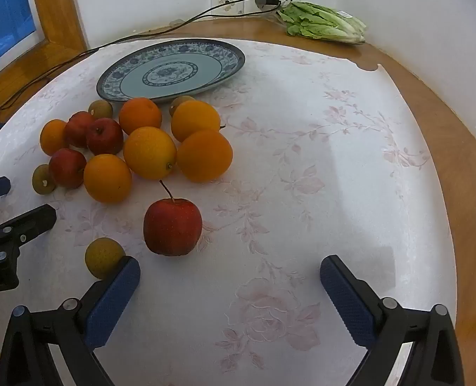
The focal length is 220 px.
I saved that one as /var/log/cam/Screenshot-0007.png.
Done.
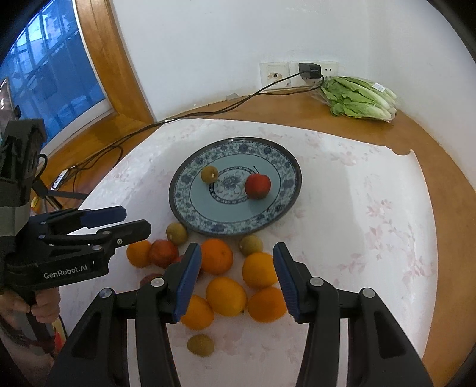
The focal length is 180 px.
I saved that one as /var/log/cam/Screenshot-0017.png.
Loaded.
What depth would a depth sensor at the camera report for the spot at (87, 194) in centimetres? 31.4 centimetres
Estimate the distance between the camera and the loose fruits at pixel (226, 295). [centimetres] 14.1 centimetres
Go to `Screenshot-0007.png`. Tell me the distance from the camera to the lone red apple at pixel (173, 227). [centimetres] 9.7 centimetres
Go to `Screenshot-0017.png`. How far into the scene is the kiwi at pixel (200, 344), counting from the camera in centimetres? 12.0 centimetres
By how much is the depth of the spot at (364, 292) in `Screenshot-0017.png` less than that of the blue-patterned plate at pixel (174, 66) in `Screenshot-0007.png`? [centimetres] 17.2 centimetres
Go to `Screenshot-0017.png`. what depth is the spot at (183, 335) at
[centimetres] 14.2 centimetres
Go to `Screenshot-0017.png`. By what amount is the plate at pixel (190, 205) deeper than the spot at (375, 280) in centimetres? 9.8 centimetres
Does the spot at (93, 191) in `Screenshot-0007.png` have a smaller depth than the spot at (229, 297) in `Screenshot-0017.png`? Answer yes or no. Yes
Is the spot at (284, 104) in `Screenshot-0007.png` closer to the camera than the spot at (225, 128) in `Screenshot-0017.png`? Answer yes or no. Yes
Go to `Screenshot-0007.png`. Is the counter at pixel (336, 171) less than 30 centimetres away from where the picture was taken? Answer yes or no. Yes
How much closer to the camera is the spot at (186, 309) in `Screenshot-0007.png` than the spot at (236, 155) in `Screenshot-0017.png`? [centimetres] 18.1 centimetres
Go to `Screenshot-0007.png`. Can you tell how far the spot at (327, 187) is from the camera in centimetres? 14.4 centimetres
